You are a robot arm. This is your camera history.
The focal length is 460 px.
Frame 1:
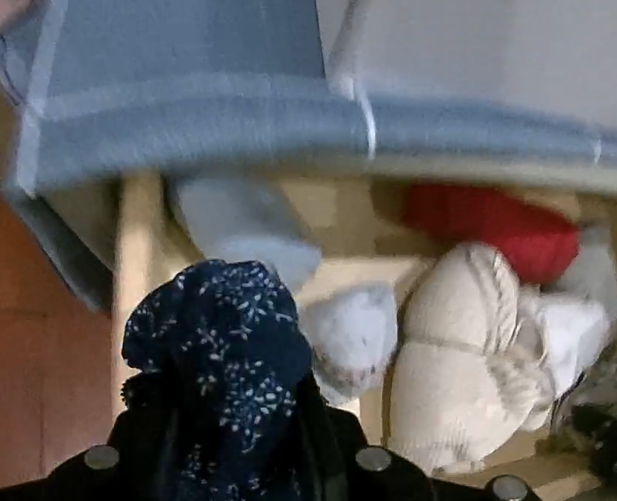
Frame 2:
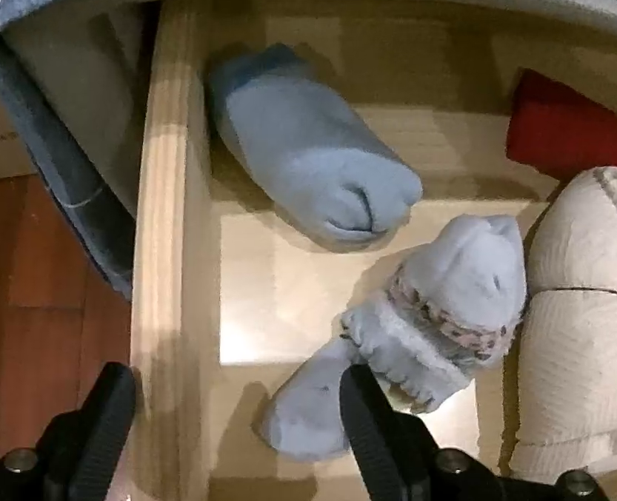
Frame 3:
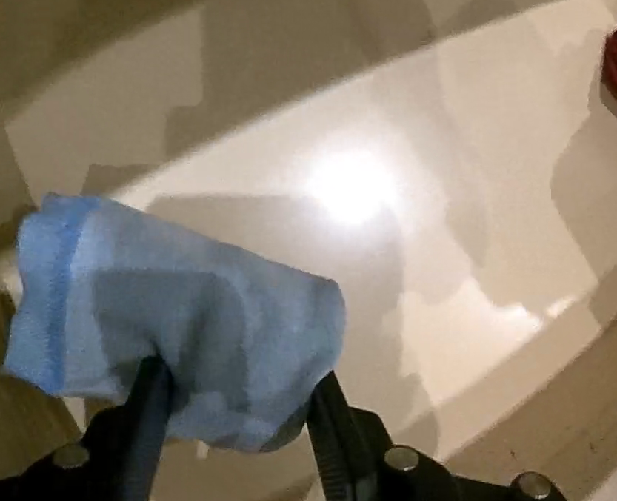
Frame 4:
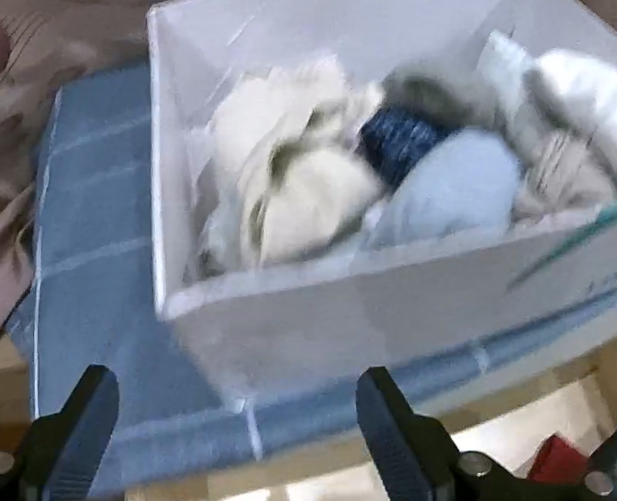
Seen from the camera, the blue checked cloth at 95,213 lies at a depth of 306 mm.
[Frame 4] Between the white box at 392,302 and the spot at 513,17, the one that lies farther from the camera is the spot at 513,17.
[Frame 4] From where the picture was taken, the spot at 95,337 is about 253 mm away.
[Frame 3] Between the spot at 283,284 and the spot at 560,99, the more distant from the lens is the spot at 560,99.
